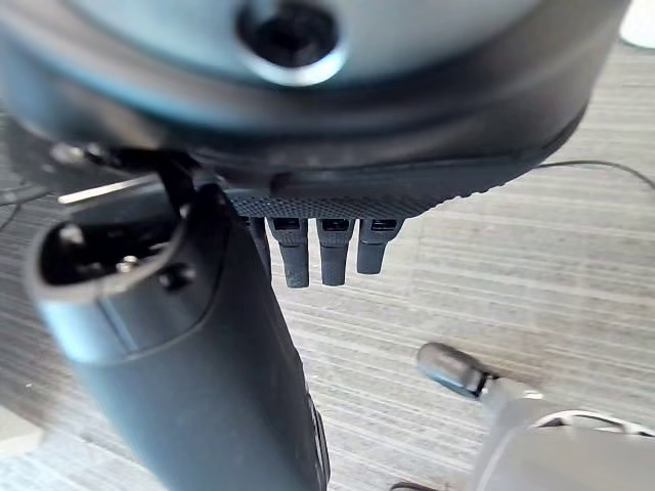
Is the point at <279, 358> nearer the camera than the point at <619, 172>, or is it the reverse? the point at <279, 358>
Next, the distance between the point at <279, 358> and the point at <405, 442>. (in m) approx. 0.645 meters
How far apart are the point at <424, 288> and the point at <619, 172> in real space, point to point in m? approx. 0.404 meters
please estimate depth for the point at <424, 288>
(in m) approx. 0.624 meters
